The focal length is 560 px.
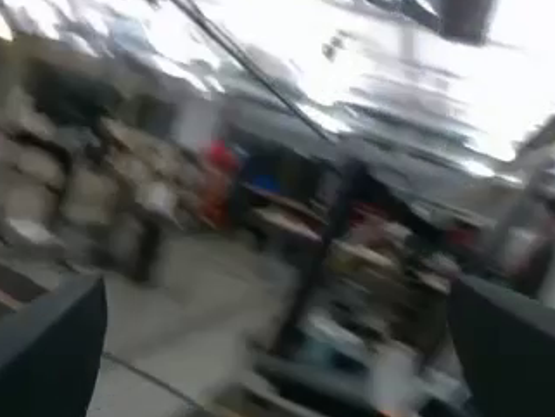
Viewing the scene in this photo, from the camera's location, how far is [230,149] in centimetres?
490.1

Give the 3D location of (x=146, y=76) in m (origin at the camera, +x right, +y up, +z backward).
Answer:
(-1.138, 1.131, -4.727)

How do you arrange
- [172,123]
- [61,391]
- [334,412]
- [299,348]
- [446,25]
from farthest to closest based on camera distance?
[172,123] → [446,25] → [299,348] → [334,412] → [61,391]

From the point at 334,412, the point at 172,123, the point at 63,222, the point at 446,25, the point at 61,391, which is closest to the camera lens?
the point at 61,391

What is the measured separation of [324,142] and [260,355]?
3.956 meters

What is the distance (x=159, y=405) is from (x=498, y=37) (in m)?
3.061

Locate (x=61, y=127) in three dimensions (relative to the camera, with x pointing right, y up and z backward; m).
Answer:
(-1.630, 0.611, -4.079)

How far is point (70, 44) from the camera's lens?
4.552 metres

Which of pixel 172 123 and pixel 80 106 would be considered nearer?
pixel 80 106

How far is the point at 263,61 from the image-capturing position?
4.662 meters

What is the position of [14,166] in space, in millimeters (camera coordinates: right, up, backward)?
(-2016, 318, -4122)

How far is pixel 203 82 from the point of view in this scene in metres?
4.786

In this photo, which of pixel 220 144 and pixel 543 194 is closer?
pixel 543 194

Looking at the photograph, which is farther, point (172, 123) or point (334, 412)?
point (172, 123)

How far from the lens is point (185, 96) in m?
4.814

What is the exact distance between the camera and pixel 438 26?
386.5 cm

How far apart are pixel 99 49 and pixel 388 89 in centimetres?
242.0

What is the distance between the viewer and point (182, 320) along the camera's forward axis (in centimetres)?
382.4

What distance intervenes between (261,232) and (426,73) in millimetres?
1974

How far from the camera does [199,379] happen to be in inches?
121.40

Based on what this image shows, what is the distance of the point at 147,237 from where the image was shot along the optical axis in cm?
445.5

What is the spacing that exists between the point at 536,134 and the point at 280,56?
203.2cm
